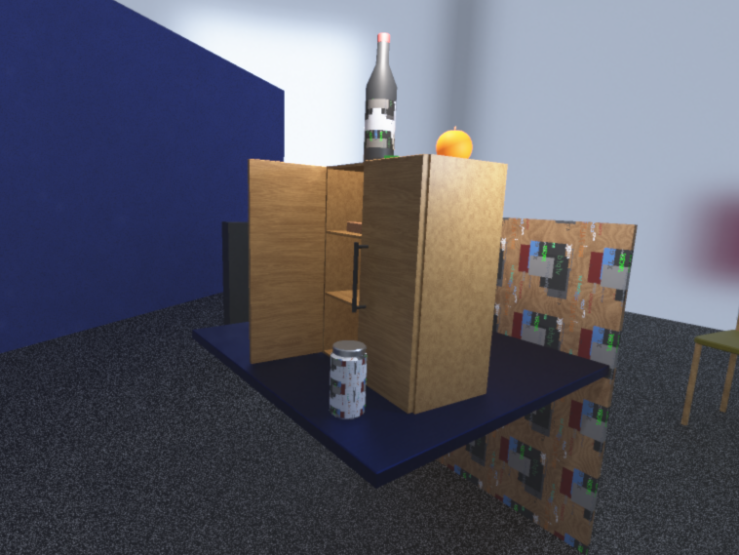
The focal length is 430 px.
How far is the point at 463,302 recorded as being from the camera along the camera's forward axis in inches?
35.97

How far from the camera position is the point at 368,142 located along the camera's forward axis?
1052 mm

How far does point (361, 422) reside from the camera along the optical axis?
845 millimetres

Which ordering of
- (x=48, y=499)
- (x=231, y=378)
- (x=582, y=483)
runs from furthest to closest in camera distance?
1. (x=231, y=378)
2. (x=48, y=499)
3. (x=582, y=483)

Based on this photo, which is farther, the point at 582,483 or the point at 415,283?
the point at 582,483

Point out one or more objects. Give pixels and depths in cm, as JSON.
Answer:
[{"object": "jar", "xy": [347, 379], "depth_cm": 83.5}, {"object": "bottle", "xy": [380, 105], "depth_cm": 102.7}]

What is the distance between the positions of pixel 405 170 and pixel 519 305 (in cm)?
79.3

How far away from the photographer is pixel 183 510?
1.446m

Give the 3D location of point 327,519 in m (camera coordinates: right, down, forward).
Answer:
(-0.141, 0.806, 1.430)

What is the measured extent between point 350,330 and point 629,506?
4.057ft

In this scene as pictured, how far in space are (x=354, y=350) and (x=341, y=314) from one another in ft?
1.376

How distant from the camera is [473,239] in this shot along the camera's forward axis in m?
0.899

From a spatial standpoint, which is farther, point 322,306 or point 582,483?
point 582,483

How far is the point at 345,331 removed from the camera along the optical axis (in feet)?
4.144

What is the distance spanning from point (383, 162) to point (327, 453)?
4.436ft

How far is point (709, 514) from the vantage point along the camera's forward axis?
4.996 ft

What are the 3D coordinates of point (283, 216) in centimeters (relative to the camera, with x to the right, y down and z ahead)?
(-22.0, -15.7, 110.7)

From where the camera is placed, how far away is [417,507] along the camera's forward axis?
4.929ft
